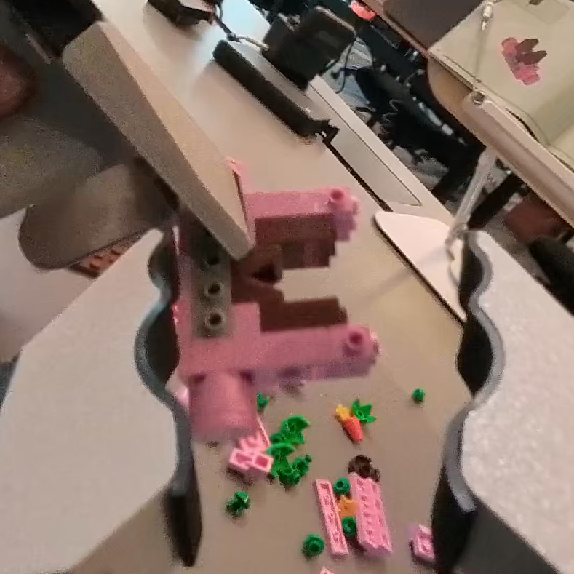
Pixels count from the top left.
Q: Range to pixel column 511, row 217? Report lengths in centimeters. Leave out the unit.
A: 408.6
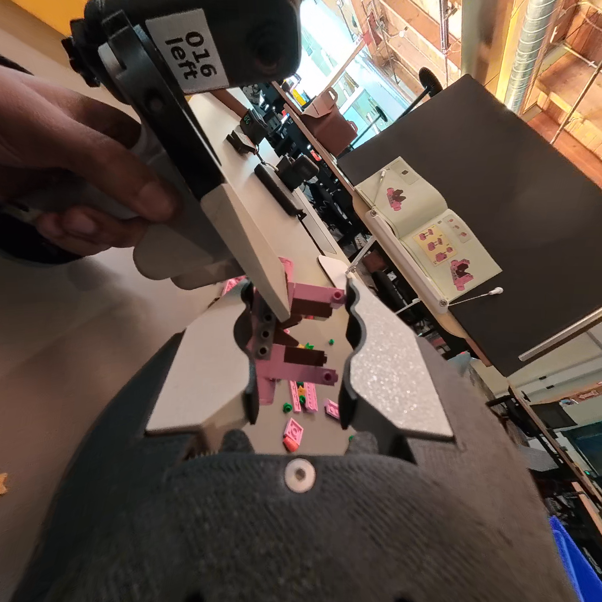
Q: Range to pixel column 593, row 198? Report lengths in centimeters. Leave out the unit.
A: 39.3
